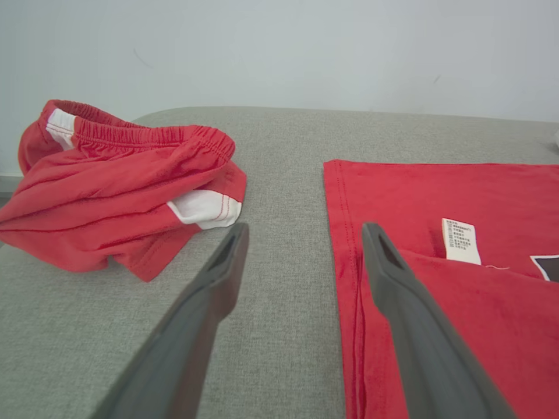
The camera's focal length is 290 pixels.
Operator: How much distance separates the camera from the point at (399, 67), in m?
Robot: ~0.504 m.
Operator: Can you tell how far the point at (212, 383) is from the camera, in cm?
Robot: ~15.5 cm.
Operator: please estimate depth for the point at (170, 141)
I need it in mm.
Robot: ~219 mm.
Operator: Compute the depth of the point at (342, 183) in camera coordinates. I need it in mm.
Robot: ~247 mm.
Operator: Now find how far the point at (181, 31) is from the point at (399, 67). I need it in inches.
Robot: ~15.8 in.
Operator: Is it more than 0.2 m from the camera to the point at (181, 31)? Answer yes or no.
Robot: Yes.
